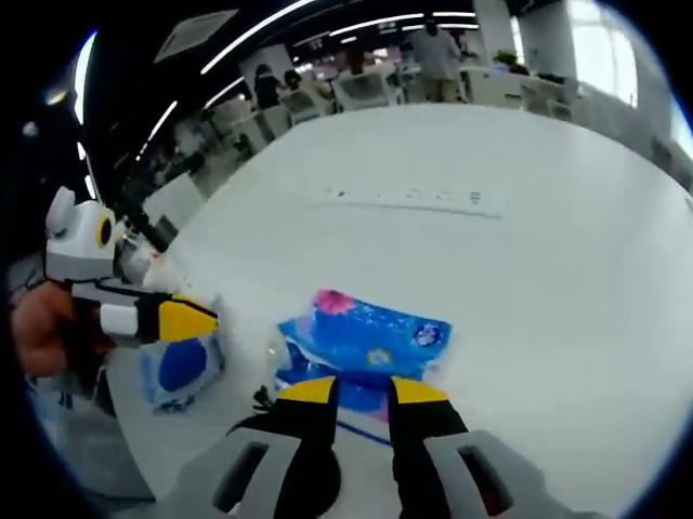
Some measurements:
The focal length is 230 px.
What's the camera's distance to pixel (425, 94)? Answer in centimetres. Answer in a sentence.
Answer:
Relative to the camera, pixel (425, 94) sits at a depth of 198.1 cm.
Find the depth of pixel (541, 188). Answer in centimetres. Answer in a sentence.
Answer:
From the viewpoint of this photo, pixel (541, 188) is 24.6 cm away.
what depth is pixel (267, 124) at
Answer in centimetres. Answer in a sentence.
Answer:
Looking through the camera, pixel (267, 124) is about 273.7 cm away.
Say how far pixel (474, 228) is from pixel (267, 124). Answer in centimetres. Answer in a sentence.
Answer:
From pixel (474, 228) to pixel (267, 124) it is 358.1 cm.
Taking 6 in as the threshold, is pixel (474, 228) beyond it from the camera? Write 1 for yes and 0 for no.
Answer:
1
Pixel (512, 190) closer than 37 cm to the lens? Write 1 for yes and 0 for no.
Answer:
1
